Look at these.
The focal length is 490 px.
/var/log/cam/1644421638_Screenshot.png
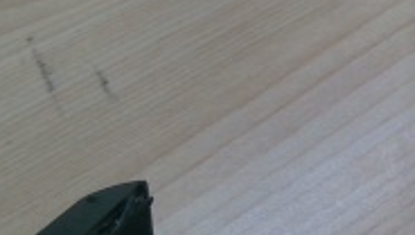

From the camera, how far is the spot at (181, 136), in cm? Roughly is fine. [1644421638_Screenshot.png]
20 centimeters
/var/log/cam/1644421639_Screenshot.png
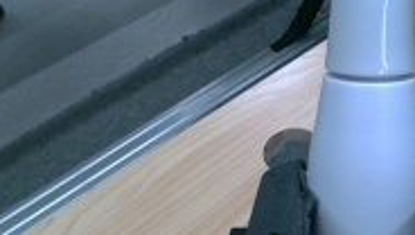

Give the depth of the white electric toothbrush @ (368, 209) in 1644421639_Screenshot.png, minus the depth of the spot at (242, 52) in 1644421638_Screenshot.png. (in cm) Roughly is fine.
-12 centimeters
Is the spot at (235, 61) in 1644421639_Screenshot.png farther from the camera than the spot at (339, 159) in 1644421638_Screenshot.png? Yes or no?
Yes
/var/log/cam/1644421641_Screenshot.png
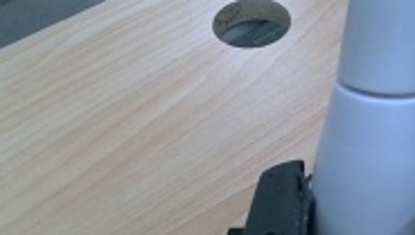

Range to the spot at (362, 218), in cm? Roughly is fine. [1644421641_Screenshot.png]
8 centimeters
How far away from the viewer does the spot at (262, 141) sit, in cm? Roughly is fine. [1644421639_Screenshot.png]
42 centimeters
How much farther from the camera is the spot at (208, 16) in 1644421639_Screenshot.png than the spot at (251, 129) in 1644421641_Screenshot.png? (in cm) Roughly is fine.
132 centimeters
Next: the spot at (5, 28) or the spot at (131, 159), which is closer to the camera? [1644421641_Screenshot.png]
The spot at (131, 159)
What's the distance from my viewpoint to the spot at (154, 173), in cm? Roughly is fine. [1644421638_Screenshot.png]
20 centimeters
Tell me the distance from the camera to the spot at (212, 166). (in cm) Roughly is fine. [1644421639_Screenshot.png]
41 centimeters
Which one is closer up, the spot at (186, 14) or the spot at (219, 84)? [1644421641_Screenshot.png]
The spot at (219, 84)
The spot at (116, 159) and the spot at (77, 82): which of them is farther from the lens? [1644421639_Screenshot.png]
The spot at (77, 82)
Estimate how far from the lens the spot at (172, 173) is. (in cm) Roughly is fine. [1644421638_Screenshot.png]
20 centimeters
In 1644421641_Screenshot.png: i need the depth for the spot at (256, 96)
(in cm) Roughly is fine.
28 centimeters
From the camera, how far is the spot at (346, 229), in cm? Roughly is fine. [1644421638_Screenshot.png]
17 centimeters
